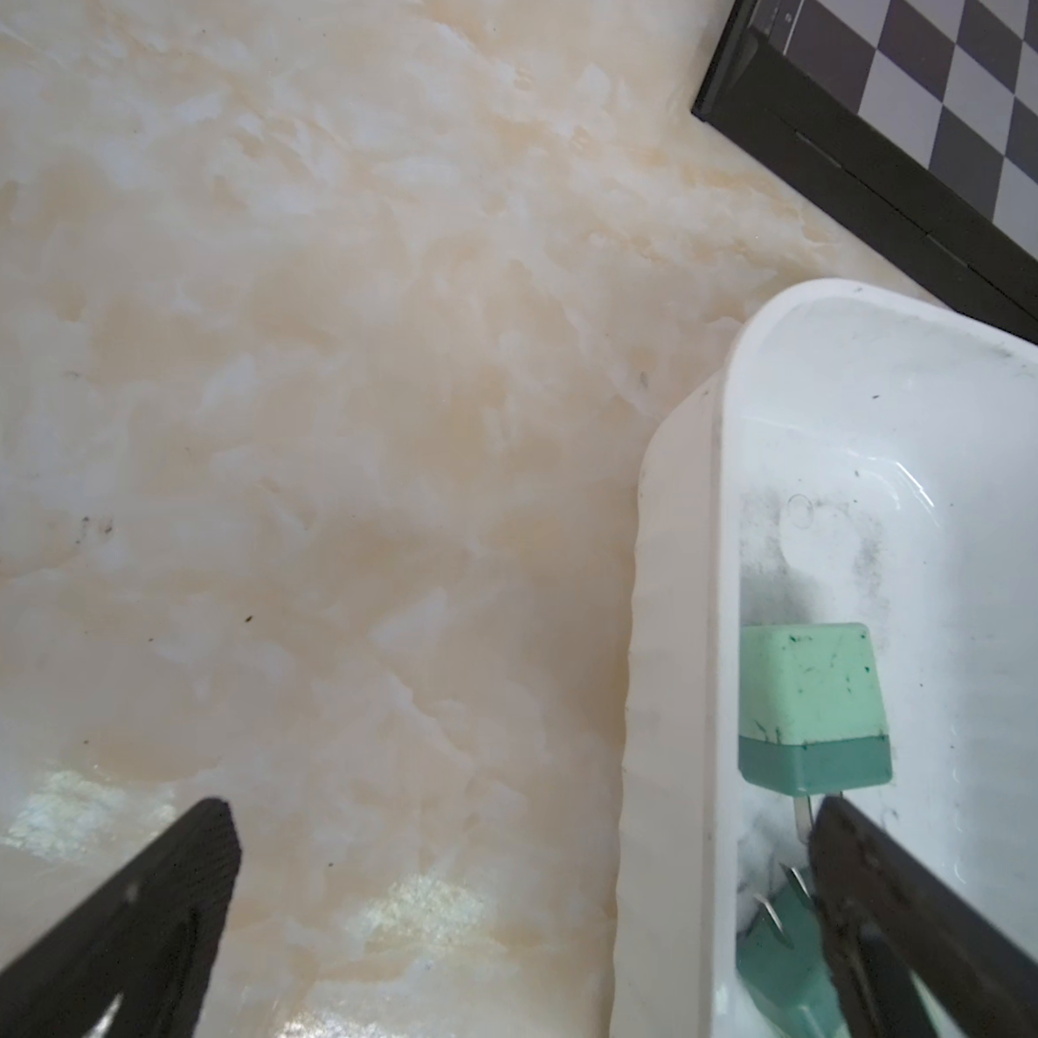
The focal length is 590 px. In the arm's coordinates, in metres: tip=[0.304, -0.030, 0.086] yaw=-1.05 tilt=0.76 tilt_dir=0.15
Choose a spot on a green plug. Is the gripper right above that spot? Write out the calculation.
Green plug: pixel (810, 697)
Going straight down, the gripper lands at: (440, 756)
Gap right in the picture ≈ 0.094 m
Gap up in the picture ≈ 0.015 m
Picture right, in the arm's axes = (cos(yaw), sin(yaw)) = (cos(-1.05), sin(-1.05)) = (0.498, -0.867)
Picture up, in the arm's axes = (-sin(yaw), cos(yaw)) = (0.867, 0.498)
Move = gap right × picture right + gap up × picture up = 0.094 × (0.498, -0.867) + 0.015 × (0.867, 0.498) = (0.060, -0.074) m
New position = tip + move = (0.304, -0.030) + (0.060, -0.074) = (0.364, -0.104) m
Distance to move = √(0.060² + (-0.074)²) = 0.095 m
Lined up (within 0.02 m)? 0.095 ≥ 0.02, so no
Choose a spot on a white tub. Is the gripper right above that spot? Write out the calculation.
White tub: pixel (897, 479)
Going straight down, the gripper lands at: (440, 756)
Gap right in the picture ≈ 0.180 m
Gap up in the picture ≈ 0.089 m
Picture right, in the arm's axes = (cos(yaw), sin(yaw)) = (cos(-1.05), sin(-1.05)) = (0.498, -0.867)
Picture up, in the arm's axes = (-sin(yaw), cos(yaw)) = (0.867, 0.498)
Move = gap right × picture right + gap up × picture up = 0.180 × (0.498, -0.867) + 0.089 × (0.867, 0.498) = (0.167, -0.112) m
New position = tip + move = (0.304, -0.030) + (0.167, -0.112) = (0.471, -0.142) m
Distance to move = √(0.167² + (-0.112)²) = 0.201 m
Lined up (within 0.02 m)? 0.201 ≥ 0.02, so no
